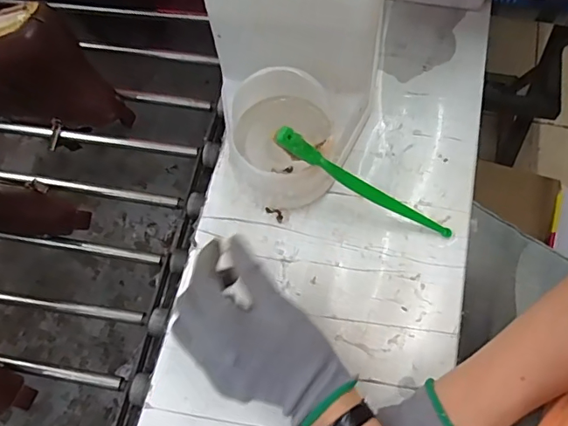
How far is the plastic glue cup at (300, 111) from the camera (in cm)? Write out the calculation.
Opposite edges: (285, 66), (285, 209)
Real size across the view ≈ 12.4 cm
Size in pixels = 209 - 66 = 143 px
Focal length ≈ 500 px
Depth = focal length × real size / size in pixels = 500 × 12.4 / 143 = 43.4 cm
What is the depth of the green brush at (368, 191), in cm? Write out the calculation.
Opposite edges: (276, 130), (445, 237)
Real size across the view ≈ 16.2 cm
Size in pixels = √((445 - 276)² + (237 - 130)²) = 200 px
Depth = focal length × real size / size in pixels = 500 × 16.2 / 200 = 40.5 cm
